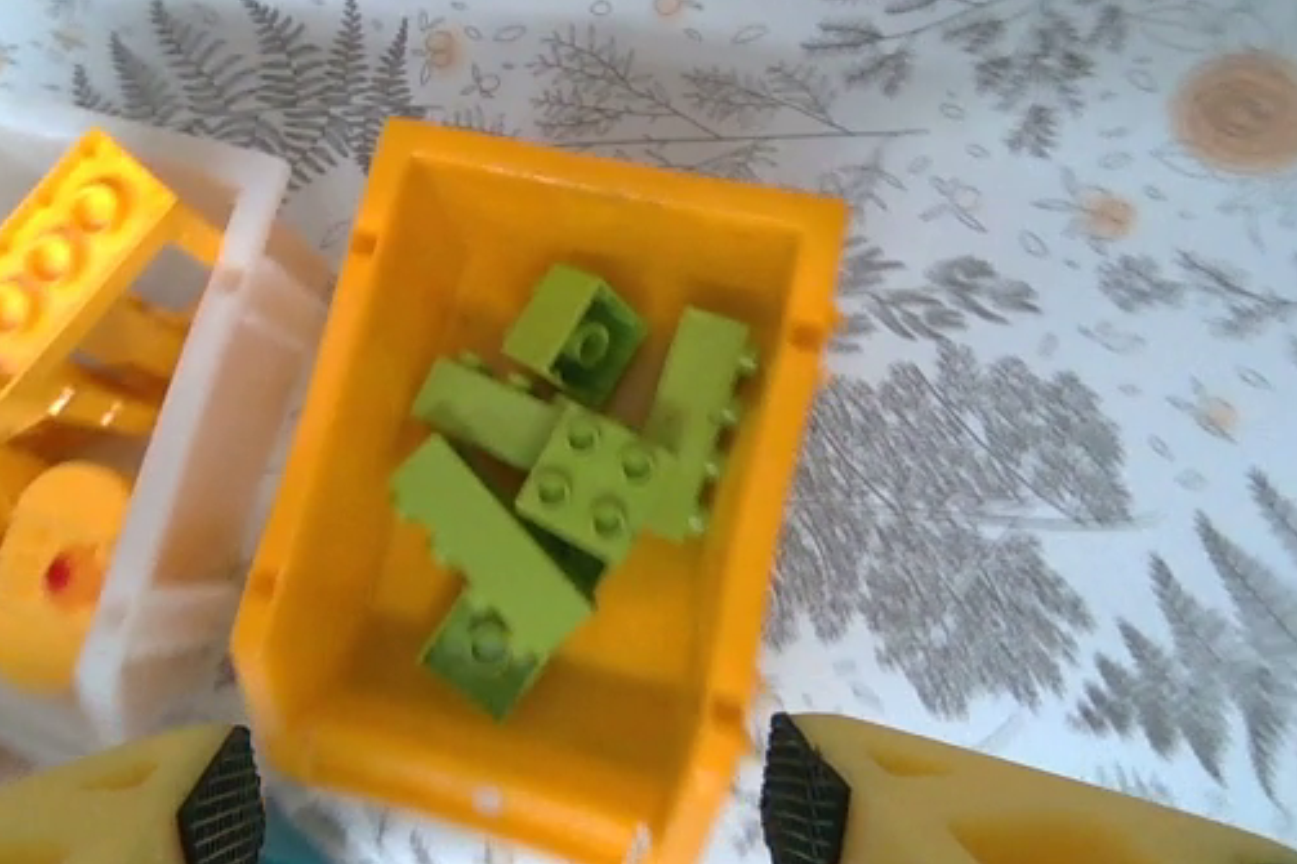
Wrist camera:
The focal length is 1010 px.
Q: Please estimate how far the green lego seen at (576,333) lies from the green brick seen at (591,488).
A: around 52 millimetres
Q: Looking at the green brick seen at (591,488), how wide is it?
A: around 32 millimetres
Q: Determine whether the orange-yellow container seen at (604,772) is narrower than 63 millimetres.
A: no
